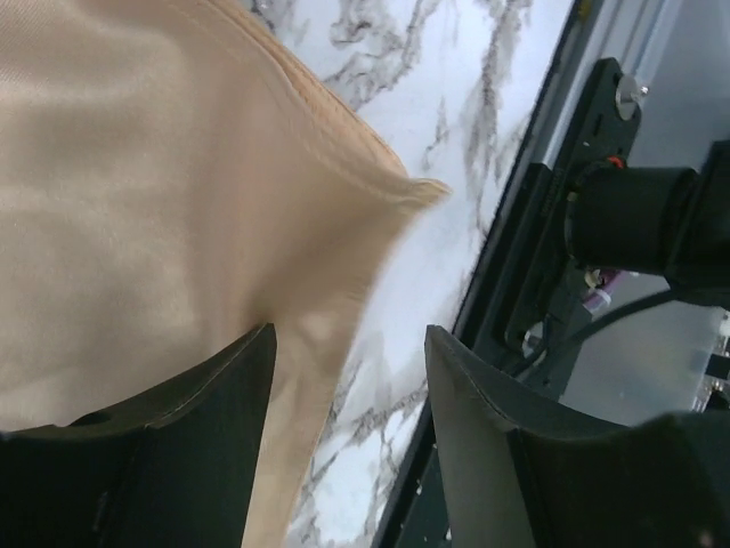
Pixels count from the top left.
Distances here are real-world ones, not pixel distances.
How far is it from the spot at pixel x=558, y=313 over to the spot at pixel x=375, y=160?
around 18cm
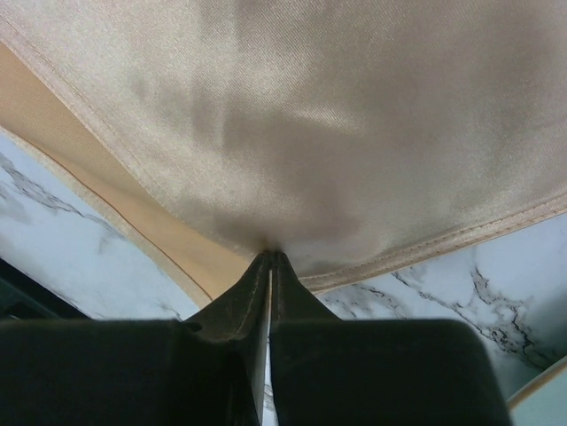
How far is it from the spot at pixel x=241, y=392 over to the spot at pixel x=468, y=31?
around 10cm
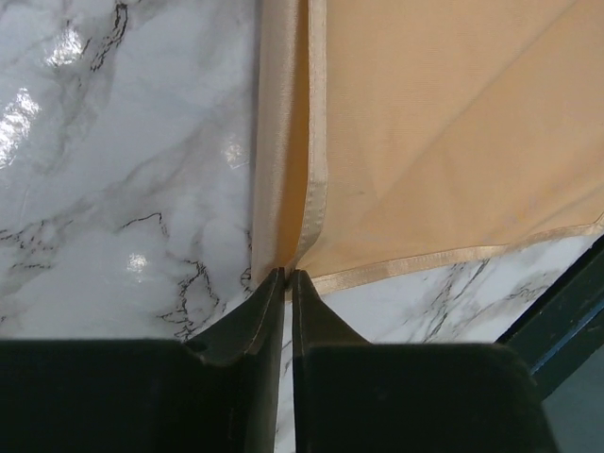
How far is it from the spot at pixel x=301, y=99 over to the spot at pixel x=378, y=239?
around 8cm
